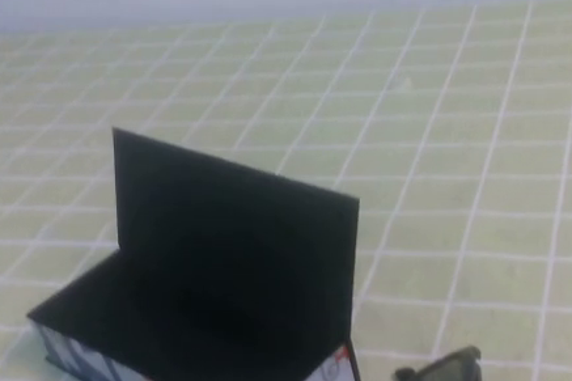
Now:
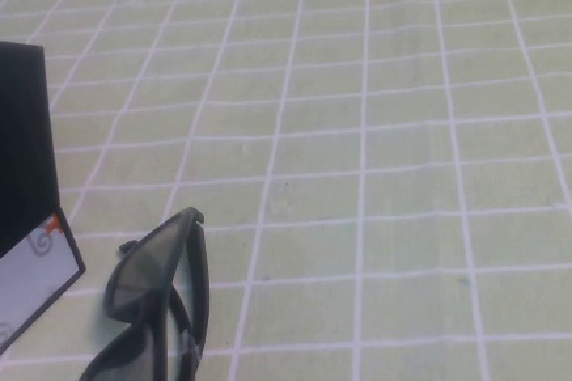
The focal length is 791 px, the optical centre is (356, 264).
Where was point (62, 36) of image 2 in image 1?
[335, 122]
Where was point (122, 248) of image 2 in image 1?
[398, 373]
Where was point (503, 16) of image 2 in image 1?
out of view
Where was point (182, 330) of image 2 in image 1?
out of view
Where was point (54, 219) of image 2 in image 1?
[343, 348]
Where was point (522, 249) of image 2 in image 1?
out of view
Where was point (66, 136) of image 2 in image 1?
hidden
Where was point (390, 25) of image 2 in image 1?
out of view
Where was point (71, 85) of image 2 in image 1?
[345, 178]
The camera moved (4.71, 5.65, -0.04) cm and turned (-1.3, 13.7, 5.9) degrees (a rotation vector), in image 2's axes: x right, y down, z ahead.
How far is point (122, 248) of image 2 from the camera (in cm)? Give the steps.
In image 1: (398, 373)
Lens distortion: small
Corrected for the turn = (398, 373) rotated by (1.3, -13.7, -5.9) degrees = (218, 361)
Shift in y = 361 - 248 = 113 px
Pixels from centre = 361 - 264 = 97 px
Depth = (focal length * move down - pixels from centre * move ahead) / shift = (791 * 5.65 - 97 * (-0.04)) / 113 = (4469.15 - (-3.88)) / 113 = 4473.03 / 113 = 39.6 cm
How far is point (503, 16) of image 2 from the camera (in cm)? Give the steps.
In image 1: out of view, so can't triangulate
Depth ≈ 56.5 cm
